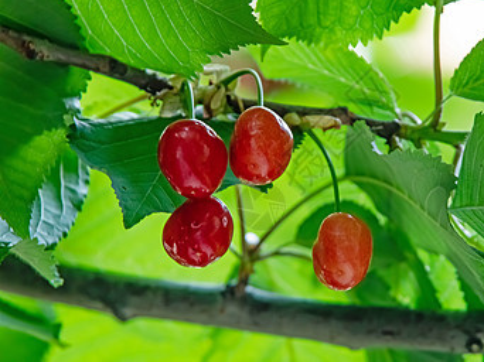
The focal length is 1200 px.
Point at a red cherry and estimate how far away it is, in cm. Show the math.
Position in the image: (193, 157)
Opposite edges: (177, 120), (207, 195)
Span in the image = sqrt((207 - 177)^2 + (195 - 120)^2) = 81 px
Physical span ≈ 2.0 cm
Depth = focal length * physical span / span in the image = 1200 * 2.0 / 81 = 29.6 cm
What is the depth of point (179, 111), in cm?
34.1
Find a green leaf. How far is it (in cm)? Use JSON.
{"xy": [416, 202], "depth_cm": 33.9}
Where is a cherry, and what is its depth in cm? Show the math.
Position in the image: (341, 250)
Opposite edges: (337, 289), (347, 214)
Span in the image = sqrt((347 - 337)^2 + (289 - 214)^2) = 76 px
Physical span ≈ 2.0 cm
Depth = focal length * physical span / span in the image = 1200 * 2.0 / 76 = 31.6 cm
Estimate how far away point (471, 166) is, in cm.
31.5
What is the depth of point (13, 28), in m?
0.324
